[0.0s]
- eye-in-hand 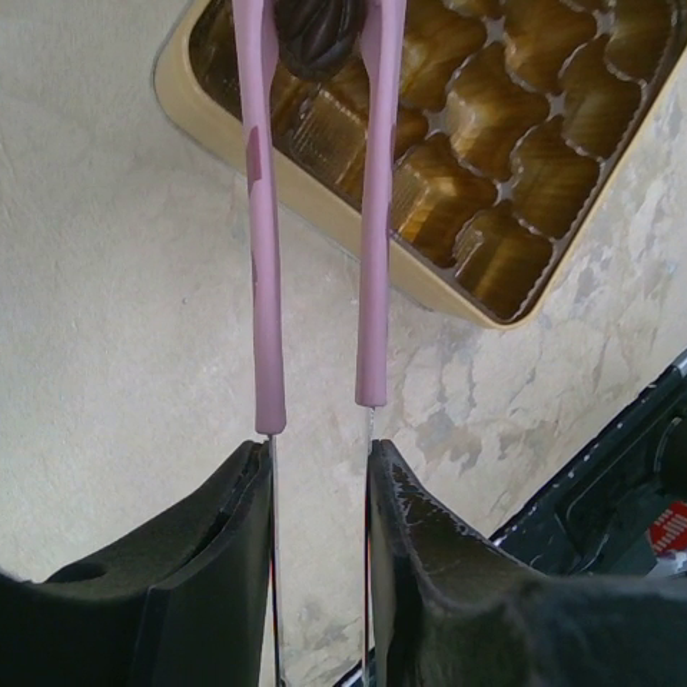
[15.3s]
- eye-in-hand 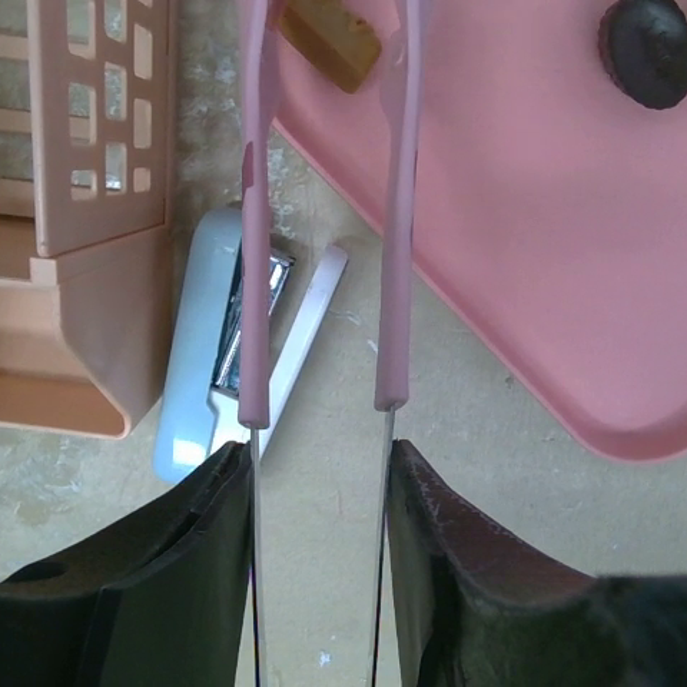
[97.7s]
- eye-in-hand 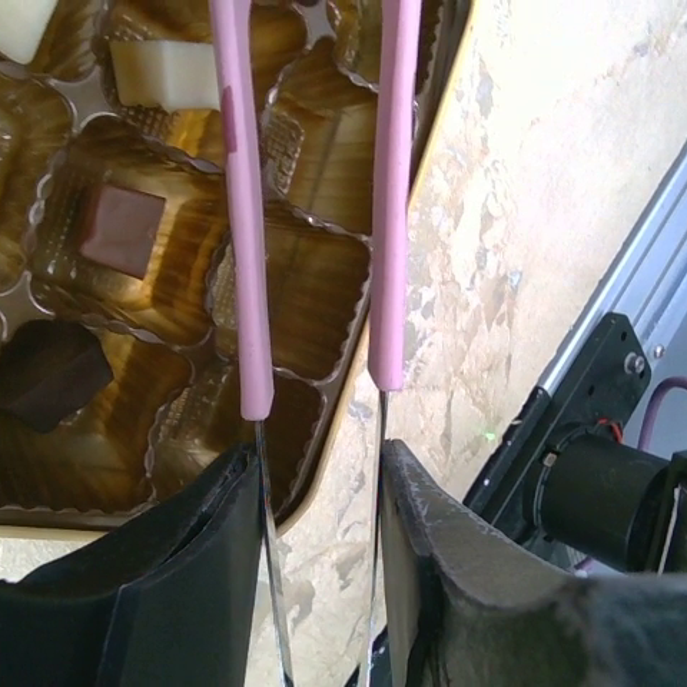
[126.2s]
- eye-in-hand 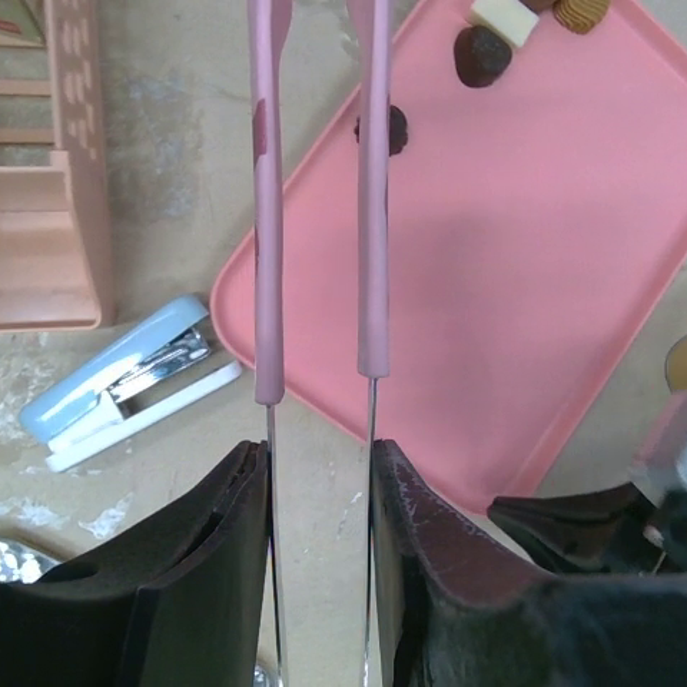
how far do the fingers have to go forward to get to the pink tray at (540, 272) 8.0 inches.
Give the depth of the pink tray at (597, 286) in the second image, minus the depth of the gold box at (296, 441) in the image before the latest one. 1.7 inches.
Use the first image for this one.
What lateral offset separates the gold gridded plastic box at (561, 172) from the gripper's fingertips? Right: 4.1 inches.
